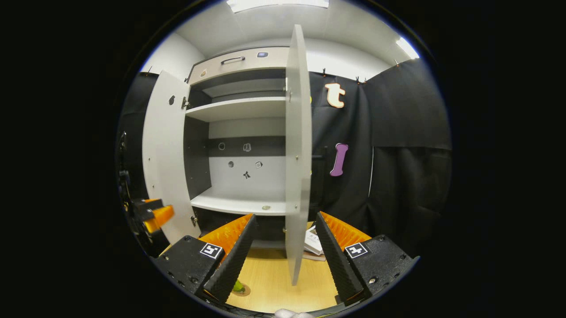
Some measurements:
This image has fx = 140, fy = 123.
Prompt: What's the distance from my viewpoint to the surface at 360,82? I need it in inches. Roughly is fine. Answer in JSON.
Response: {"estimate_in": 30}

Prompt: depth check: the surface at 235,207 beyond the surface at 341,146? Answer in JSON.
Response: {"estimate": false}

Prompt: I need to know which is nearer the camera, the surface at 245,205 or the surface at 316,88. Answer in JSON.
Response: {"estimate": "surface at 245,205"}

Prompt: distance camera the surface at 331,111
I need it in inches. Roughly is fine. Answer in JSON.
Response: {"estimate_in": 34}

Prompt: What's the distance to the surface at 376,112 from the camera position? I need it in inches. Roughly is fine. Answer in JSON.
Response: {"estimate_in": 30}

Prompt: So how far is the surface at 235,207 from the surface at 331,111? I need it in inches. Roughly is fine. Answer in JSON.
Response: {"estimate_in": 37}

